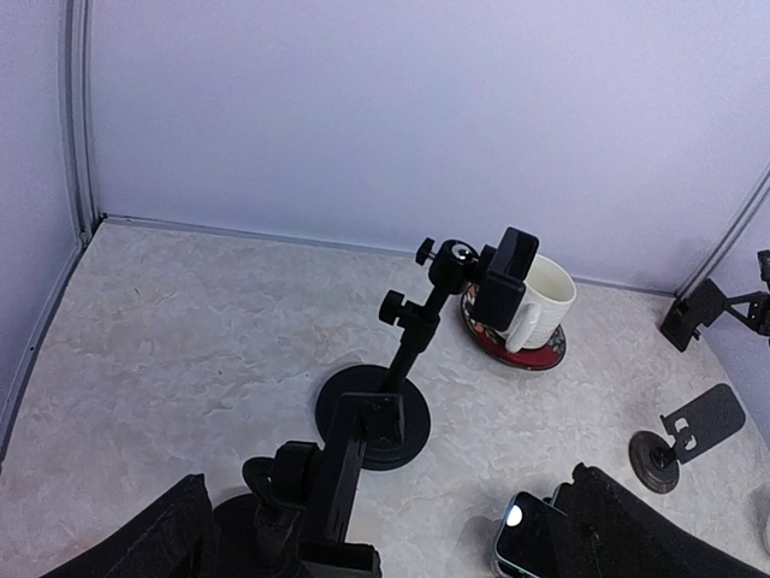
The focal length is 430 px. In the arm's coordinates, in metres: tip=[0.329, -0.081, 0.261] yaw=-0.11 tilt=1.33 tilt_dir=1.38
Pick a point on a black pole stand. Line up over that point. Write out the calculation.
Black pole stand: at (498, 270)
Spot straight below the gripper: (361, 532)
Gap right in the image ≈ 0.073 m
Gap up in the image ≈ 0.145 m
Image right, in the arm's axes = (cos(yaw), sin(yaw)) = (cos(-0.11), sin(-0.11)) = (0.994, -0.110)
Image up, in the arm's axes = (-sin(yaw), cos(yaw)) = (0.110, 0.994)
Move = gap right · image right + gap up · image up = 0.073 · (0.994, -0.110) + 0.145 · (0.110, 0.994) = (0.089, 0.136) m
Target = tip + move = (0.329, -0.081) + (0.089, 0.136) = (0.418, 0.055) m
Length of the move = √(0.089² + 0.136²) = 0.163 m
Already lined up (within 0.02 m)? 0.163 ≥ 0.02, so no
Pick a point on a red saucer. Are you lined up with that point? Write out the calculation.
Red saucer: at (533, 360)
Spot straight below the gripper: (361, 532)
Gap right in the image ≈ 0.260 m
Gap up in the image ≈ 0.282 m
Image right, in the arm's axes = (cos(yaw), sin(yaw)) = (cos(-0.11), sin(-0.11)) = (0.994, -0.110)
Image up, in the arm's axes = (-sin(yaw), cos(yaw)) = (0.110, 0.994)
Move = gap right · image right + gap up · image up = 0.260 · (0.994, -0.110) + 0.282 · (0.110, 0.994) = (0.289, 0.252) m
Target = tip + move = (0.329, -0.081) + (0.289, 0.252) = (0.618, 0.171) m
Length of the move = √(0.289² + 0.252²) = 0.383 m
Lined up (within 0.02 m)? 0.383 ≥ 0.02, so no
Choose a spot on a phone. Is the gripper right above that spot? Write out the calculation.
Phone: at (522, 544)
Spot straight below the gripper: (361, 532)
Gap right in the image ≈ 0.179 m
Gap up in the image ≈ 0.047 m (measured parallel to the ground, though from here the point appears below the landing spot)
Image right, in the arm's axes = (cos(yaw), sin(yaw)) = (cos(-0.11), sin(-0.11)) = (0.994, -0.110)
Image up, in the arm's axes = (-sin(yaw), cos(yaw)) = (0.110, 0.994)
Move = gap right · image right + gap up · image up = 0.179 · (0.994, -0.110) + 0.047 · (0.110, 0.994) = (0.183, 0.027) m
Target = tip + move = (0.329, -0.081) + (0.183, 0.027) = (0.512, -0.054) m
Length of the move = √(0.183² + 0.027²) = 0.185 m
Lined up (within 0.02 m)? 0.185 ≥ 0.02, so no
